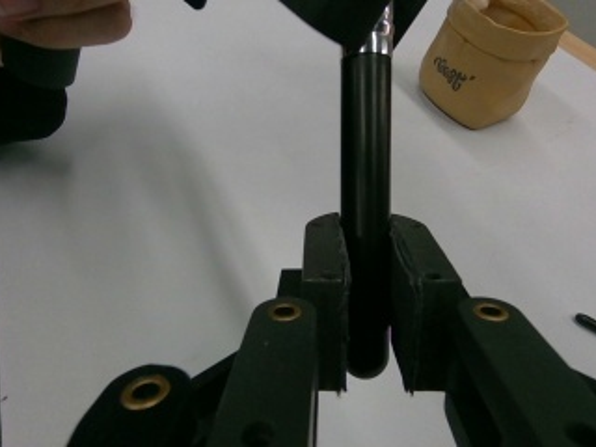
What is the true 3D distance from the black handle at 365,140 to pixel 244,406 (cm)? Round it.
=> Around 6 centimetres, point to point.
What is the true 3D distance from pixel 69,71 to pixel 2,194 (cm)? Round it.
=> Around 9 centimetres, point to point.
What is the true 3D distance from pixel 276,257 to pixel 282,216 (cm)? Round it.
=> Around 3 centimetres, point to point.
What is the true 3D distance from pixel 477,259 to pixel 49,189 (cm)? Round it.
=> Around 25 centimetres, point to point.
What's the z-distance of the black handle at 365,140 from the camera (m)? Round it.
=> Close to 0.08 metres.
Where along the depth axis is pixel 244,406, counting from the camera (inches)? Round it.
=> The depth is 2 inches.
